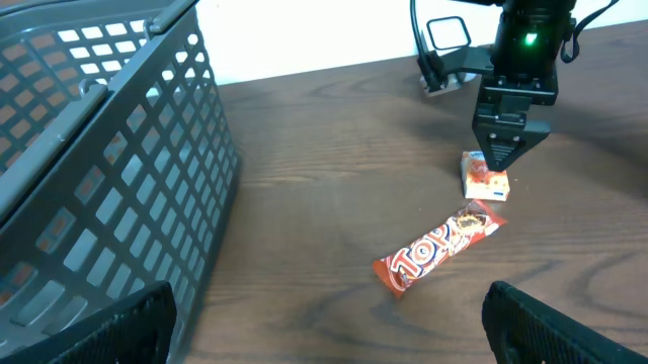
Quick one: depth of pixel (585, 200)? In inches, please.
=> 16.7 inches
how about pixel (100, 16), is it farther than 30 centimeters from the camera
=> yep
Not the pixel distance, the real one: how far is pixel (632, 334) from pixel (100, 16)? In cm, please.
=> 67.9 centimeters
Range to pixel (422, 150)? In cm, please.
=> 52.7 centimeters
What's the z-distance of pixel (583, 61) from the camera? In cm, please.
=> 62.7 centimeters
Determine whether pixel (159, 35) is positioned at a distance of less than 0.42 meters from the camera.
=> yep
